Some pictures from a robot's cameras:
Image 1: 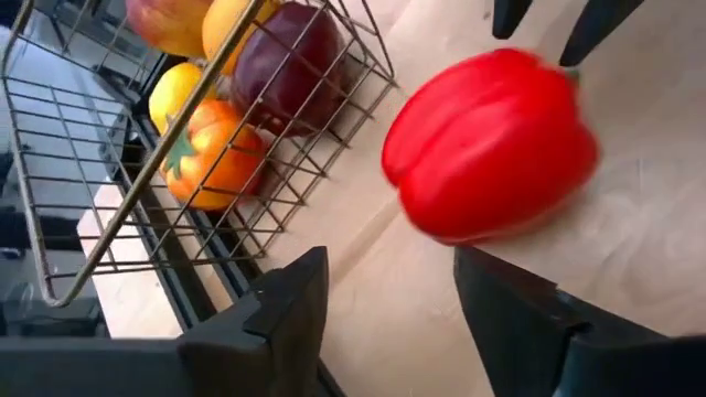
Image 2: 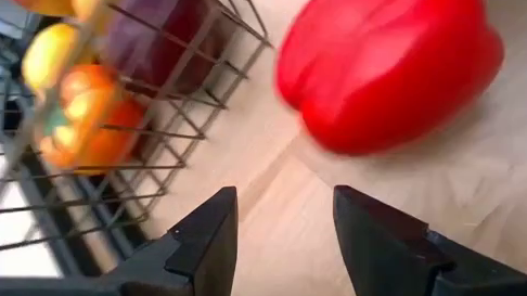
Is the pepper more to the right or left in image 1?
right

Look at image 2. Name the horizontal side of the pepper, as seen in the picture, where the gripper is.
left

